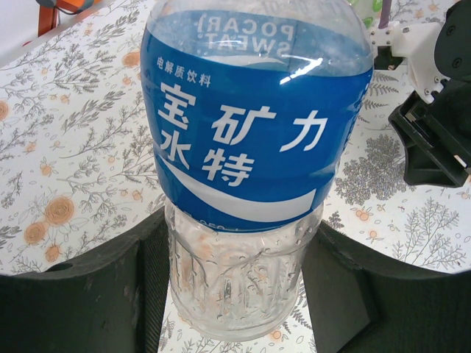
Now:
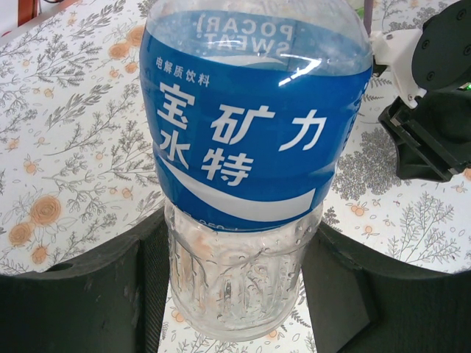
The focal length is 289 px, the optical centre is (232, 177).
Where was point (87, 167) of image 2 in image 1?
[100, 169]
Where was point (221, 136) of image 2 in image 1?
moved
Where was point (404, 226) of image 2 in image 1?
[409, 232]
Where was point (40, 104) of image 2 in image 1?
[57, 109]
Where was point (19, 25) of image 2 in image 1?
[39, 35]
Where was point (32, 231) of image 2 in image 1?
[46, 230]
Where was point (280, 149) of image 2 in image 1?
moved
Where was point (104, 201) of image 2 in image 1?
[115, 203]
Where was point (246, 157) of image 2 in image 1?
moved
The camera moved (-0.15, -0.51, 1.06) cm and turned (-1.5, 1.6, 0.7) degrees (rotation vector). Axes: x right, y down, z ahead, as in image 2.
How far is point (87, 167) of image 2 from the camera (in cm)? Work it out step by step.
In image 1: (100, 169)
Lens distortion: small
Corrected for the turn = (100, 169) rotated by (1.5, -1.6, -0.7) degrees = (90, 163)
Parallax in y = 163 - 167 = -4 px, too small to triangulate
Depth by eye ≈ 39.1 cm
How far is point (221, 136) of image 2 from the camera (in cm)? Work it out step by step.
In image 1: it moved, so can't triangulate
Depth by eye ≈ 6.6 cm
